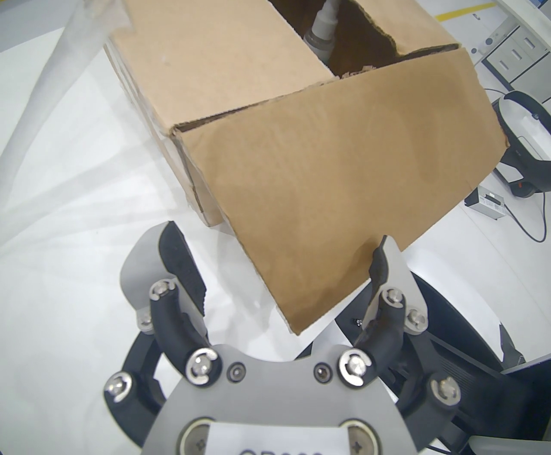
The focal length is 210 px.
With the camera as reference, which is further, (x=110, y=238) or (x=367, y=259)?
(x=110, y=238)

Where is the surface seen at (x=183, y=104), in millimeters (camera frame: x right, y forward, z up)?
(-49, 101, 63)

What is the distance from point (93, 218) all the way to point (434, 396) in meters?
0.310

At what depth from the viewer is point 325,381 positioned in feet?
0.183

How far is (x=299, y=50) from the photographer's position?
0.136 metres

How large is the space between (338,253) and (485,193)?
166.0cm

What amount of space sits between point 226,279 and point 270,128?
17.7 cm

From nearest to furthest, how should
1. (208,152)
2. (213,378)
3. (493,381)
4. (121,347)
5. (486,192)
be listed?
(213,378), (208,152), (121,347), (493,381), (486,192)

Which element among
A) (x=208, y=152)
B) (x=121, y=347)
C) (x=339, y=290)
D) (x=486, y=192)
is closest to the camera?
(x=208, y=152)

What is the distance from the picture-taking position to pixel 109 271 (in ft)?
0.691

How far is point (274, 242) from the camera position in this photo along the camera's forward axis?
10.7 cm

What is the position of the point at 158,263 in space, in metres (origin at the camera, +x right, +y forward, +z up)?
(-0.053, 0.087, -0.015)

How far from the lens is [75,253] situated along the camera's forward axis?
208 mm

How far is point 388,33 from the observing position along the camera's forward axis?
6.01 inches

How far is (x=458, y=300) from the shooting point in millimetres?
585

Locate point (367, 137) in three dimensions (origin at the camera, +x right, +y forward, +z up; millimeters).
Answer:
(57, 132, 59)

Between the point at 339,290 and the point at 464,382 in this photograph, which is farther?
the point at 464,382

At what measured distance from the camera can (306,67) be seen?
0.434 ft

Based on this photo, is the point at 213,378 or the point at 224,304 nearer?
the point at 213,378

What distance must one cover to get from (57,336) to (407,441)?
0.958ft

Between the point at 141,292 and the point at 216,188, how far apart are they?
0.183 feet

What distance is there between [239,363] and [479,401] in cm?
75.2

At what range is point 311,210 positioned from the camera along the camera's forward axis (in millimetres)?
115
